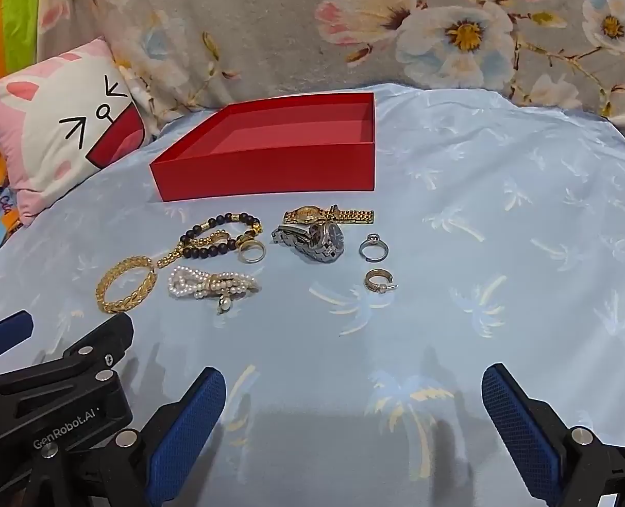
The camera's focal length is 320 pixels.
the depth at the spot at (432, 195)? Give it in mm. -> Around 280 mm
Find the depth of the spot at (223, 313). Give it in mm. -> Around 193 mm
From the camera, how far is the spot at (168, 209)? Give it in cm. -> Around 32.4 cm
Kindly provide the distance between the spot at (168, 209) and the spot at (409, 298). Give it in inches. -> Around 10.6 in
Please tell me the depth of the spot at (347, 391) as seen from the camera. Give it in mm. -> Around 142 mm
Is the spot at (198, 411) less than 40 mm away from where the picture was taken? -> No
